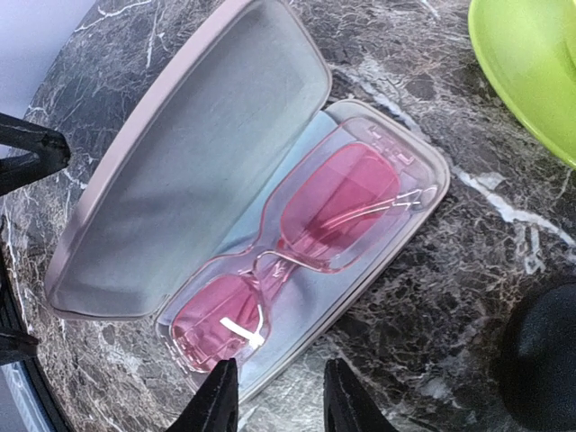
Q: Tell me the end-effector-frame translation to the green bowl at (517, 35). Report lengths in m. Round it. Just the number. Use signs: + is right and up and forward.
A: 0.13, 0.13, 0.08
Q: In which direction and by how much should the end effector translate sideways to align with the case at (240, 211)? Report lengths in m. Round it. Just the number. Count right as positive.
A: -0.02
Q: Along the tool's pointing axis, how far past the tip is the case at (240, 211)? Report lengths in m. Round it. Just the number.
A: 0.08
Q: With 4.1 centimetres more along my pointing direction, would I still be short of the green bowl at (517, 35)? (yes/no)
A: Yes
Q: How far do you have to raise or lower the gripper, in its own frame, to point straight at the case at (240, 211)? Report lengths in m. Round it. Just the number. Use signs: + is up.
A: 0.02
